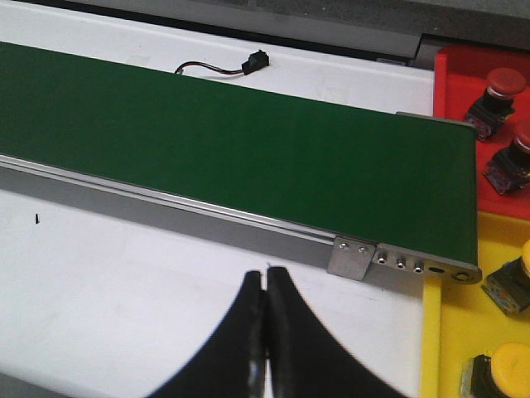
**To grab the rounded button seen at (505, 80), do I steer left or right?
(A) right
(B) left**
(A)

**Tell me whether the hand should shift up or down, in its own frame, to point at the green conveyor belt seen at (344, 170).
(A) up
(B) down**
(B)

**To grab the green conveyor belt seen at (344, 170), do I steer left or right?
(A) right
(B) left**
(A)

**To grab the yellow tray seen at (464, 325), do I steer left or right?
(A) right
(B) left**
(A)

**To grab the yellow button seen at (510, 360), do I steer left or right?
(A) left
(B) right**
(B)

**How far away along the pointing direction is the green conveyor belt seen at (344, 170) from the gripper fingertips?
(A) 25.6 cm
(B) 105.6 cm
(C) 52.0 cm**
(A)

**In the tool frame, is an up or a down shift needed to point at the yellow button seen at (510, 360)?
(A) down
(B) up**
(A)

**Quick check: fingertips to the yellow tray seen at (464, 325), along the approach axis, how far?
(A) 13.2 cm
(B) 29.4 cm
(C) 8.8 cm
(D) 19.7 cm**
(D)

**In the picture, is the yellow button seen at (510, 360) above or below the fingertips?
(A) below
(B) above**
(A)

